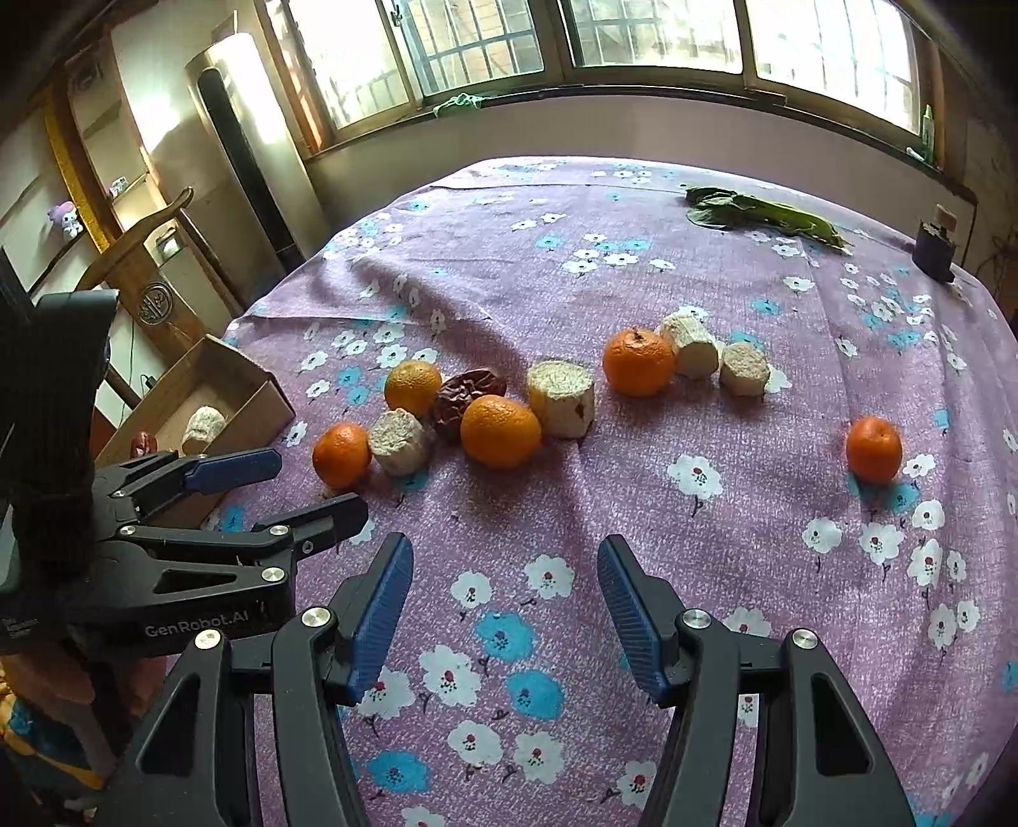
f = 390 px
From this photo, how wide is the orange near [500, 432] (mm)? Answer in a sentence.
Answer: Edge to edge, the orange near [500, 432] spans 35mm.
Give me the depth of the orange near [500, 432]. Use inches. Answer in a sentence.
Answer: The orange near [500, 432] is at a depth of 6.5in.
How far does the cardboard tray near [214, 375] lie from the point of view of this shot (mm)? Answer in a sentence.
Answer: The distance between the lens and the cardboard tray near [214, 375] is 323mm.
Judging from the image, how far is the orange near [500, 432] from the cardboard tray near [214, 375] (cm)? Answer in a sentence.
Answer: Measured in 3D, the distance from the orange near [500, 432] to the cardboard tray near [214, 375] is 34.6cm.
